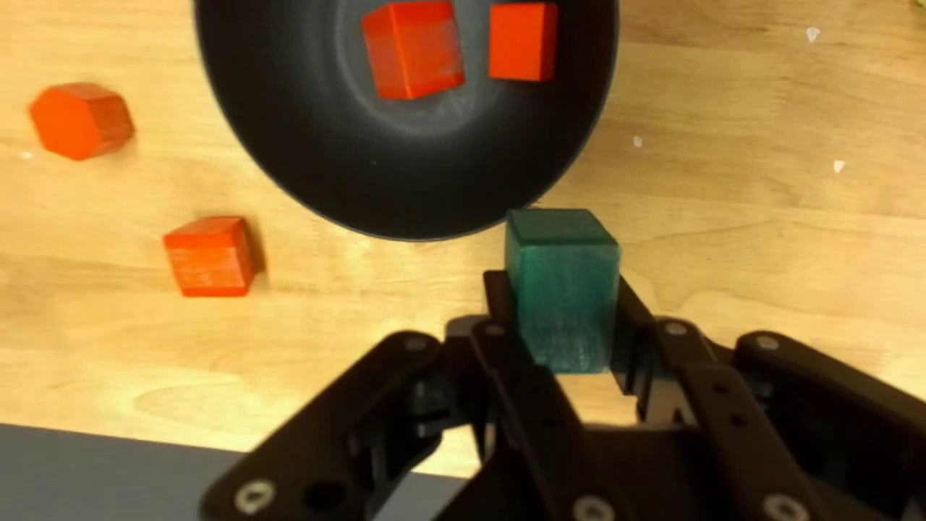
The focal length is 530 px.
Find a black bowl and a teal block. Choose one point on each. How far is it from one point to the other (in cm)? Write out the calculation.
Black bowl: at (413, 178), depth ≈ 28.3 cm
Teal block: at (565, 293), depth ≈ 14.2 cm
Difference across the image ≈ 7.6 cm
Depth difference = 28.3 − 14.2 = 14.1 cm
Distance = √(difference across the image² + depth difference²) = √(7.6² + 14.1²) = 16.0 cm
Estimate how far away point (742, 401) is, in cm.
9.3
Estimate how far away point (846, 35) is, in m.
0.255
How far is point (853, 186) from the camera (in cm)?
28.3
